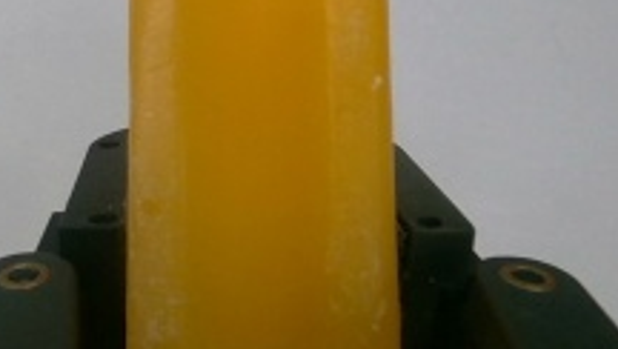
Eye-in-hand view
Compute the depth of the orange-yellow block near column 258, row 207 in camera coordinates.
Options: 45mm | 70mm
70mm
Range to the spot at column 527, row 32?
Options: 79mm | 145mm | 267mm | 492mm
267mm
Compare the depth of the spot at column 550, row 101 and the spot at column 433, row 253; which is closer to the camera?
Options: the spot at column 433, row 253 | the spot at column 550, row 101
the spot at column 433, row 253
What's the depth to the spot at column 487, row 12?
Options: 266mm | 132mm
266mm
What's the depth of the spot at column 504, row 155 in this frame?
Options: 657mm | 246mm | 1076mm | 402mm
246mm
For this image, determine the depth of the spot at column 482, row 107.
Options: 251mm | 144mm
251mm
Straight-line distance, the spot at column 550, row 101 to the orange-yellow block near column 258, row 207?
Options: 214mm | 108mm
214mm
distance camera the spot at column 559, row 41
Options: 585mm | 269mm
269mm
